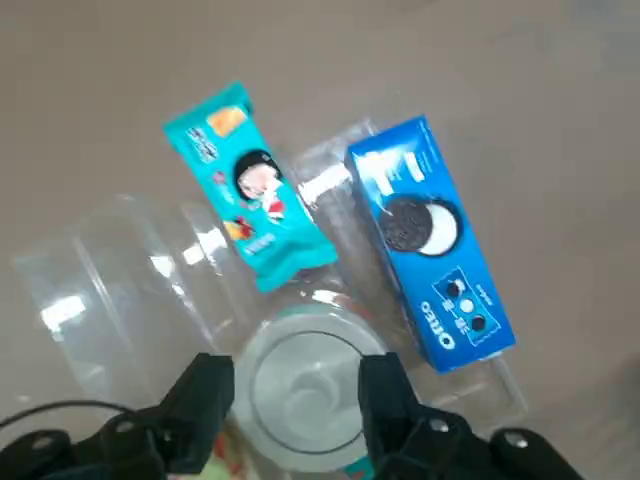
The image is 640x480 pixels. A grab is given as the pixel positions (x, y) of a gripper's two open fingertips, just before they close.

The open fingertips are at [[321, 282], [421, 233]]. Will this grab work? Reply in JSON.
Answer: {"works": false, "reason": "finger_hits_object"}

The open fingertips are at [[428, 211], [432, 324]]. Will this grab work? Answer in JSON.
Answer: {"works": false, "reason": "too_narrow"}

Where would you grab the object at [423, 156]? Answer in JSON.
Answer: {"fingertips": [[368, 263], [474, 230]]}

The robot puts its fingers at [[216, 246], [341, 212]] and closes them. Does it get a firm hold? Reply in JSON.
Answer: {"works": true}

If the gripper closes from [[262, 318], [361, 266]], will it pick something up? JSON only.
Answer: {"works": false, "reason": "misses"}

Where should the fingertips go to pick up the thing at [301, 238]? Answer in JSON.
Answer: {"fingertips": [[211, 220], [301, 169]]}

